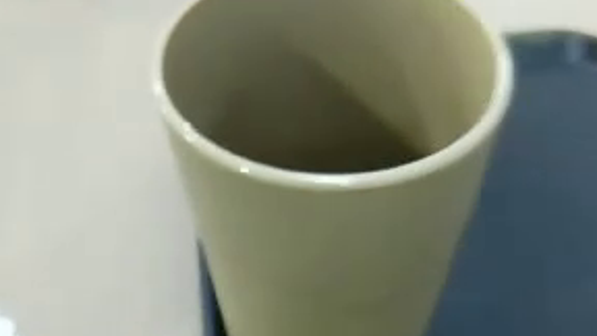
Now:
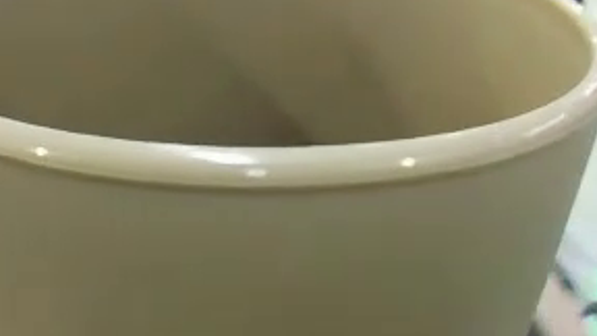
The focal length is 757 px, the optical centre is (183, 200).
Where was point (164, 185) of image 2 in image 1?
moved
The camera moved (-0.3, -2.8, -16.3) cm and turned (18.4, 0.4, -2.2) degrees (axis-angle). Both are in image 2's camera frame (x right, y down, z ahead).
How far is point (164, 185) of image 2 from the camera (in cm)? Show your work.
Match in image 1: it moved, so can't triangulate
Depth ≈ 5.3 cm
